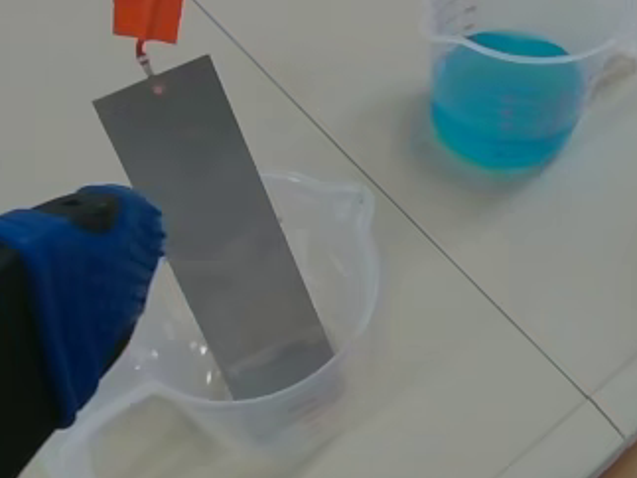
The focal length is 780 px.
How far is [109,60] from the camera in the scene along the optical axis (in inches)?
17.76

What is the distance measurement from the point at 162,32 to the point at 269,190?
2.92 inches

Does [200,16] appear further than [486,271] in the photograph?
Yes

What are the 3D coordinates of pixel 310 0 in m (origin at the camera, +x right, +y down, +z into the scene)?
(-0.005, -0.145, 0.468)

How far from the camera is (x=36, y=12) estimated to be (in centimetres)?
47.6

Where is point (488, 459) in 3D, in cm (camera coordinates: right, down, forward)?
(6.9, 8.9, 31.4)

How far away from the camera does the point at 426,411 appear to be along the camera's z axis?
0.327m

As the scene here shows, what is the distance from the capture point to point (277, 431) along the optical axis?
32.4 cm

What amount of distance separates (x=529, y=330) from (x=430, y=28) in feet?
0.460

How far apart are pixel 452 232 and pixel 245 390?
0.127 metres

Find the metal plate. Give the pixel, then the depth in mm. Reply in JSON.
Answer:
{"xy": [215, 222], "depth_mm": 291}

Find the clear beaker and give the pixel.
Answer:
(348, 303)

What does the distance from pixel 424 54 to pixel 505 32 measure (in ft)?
0.171

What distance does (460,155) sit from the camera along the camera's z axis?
0.391 metres

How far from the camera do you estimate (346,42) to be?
1.467 feet

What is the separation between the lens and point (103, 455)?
326 millimetres

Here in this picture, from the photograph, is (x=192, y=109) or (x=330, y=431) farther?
(x=330, y=431)

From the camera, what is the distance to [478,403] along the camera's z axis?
0.327 meters

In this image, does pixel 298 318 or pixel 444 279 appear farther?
pixel 444 279
